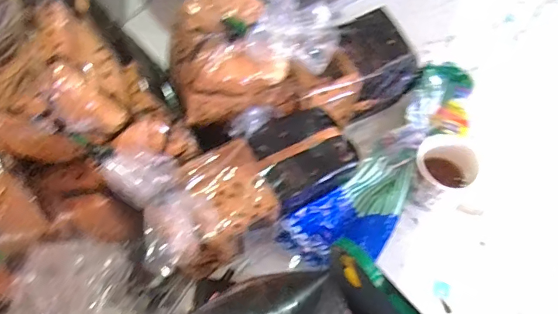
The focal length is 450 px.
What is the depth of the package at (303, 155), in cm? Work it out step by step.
Edge pixels: (263, 178), (346, 136)
True size ~ 12.1 cm
Size in pixels = sqrt((346 - 263)**2 + (178 - 136)**2) = 93 px
Distance from the camera = focal length * true size / size in pixels = 450 * 12.1 / 93 = 58.5 cm
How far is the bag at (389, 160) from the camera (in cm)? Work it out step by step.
Edge pixels: (472, 78), (301, 262)
True size ~ 36.3 cm
Size in pixels = sqrt((472 - 301)**2 + (262 - 78)**2) = 251 px
Distance from the camera = focal length * true size / size in pixels = 450 * 36.3 / 251 = 65.1 cm
